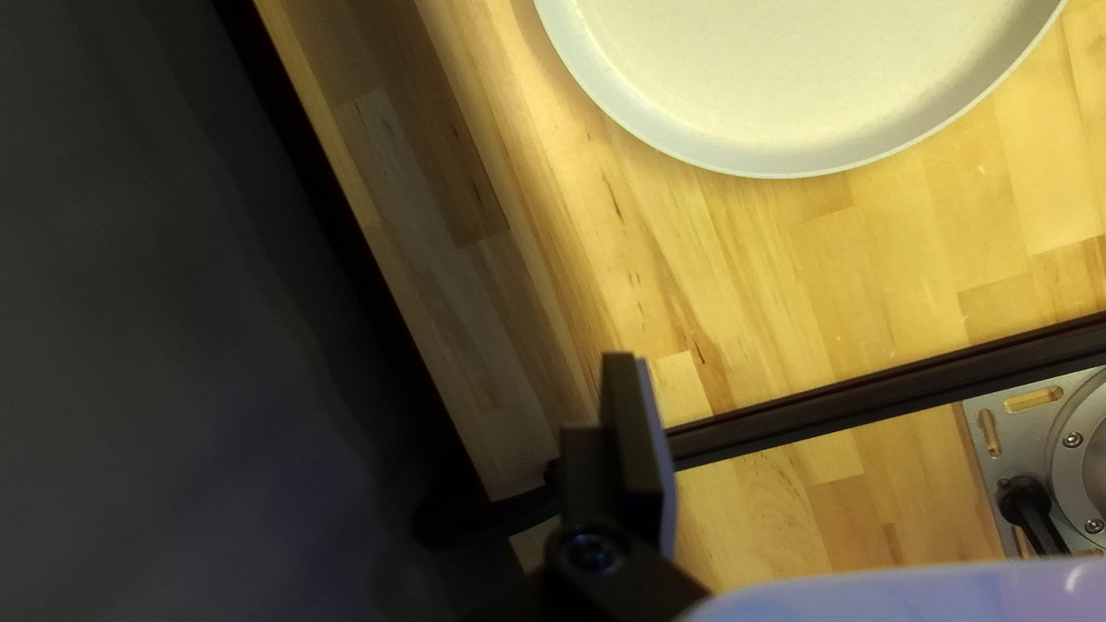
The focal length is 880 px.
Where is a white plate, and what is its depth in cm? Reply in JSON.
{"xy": [782, 49], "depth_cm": 42.2}
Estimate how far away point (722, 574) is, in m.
0.55
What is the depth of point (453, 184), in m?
0.48
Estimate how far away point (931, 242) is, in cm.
44.6
